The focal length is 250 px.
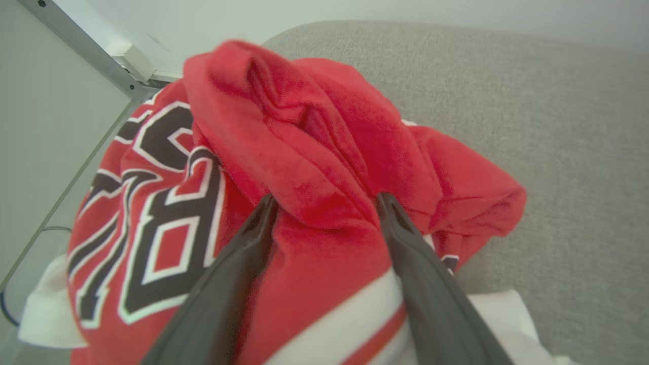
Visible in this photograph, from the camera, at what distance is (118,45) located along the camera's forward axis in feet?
1.754

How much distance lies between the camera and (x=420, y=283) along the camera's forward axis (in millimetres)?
70

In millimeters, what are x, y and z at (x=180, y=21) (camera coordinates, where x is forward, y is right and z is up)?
(445, -275, 328)

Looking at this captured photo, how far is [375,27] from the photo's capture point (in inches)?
8.83

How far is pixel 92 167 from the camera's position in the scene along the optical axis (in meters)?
0.605

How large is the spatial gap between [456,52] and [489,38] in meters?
0.035

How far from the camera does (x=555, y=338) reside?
0.332ft

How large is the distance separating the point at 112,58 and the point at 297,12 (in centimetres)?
51.6

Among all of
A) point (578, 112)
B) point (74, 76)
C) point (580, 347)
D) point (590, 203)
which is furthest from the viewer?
point (74, 76)

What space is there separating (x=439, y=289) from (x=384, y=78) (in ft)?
0.549

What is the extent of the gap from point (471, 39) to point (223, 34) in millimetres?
439

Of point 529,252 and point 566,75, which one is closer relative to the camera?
point 529,252

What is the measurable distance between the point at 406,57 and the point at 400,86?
0.114ft

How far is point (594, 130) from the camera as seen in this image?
13.8cm

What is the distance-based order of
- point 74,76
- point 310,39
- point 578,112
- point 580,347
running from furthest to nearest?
1. point 74,76
2. point 310,39
3. point 578,112
4. point 580,347

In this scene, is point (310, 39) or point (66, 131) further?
point (66, 131)

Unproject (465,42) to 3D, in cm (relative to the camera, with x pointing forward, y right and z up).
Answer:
(19.1, 11.3, 12.2)

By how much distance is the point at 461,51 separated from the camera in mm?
186

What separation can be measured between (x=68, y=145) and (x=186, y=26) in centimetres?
40.3

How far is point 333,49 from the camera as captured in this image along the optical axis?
21.8 centimetres

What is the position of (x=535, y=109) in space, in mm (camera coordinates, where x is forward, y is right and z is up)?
(150, 134, 54)

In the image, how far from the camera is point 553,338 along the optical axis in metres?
0.102

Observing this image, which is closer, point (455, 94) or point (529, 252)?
point (529, 252)
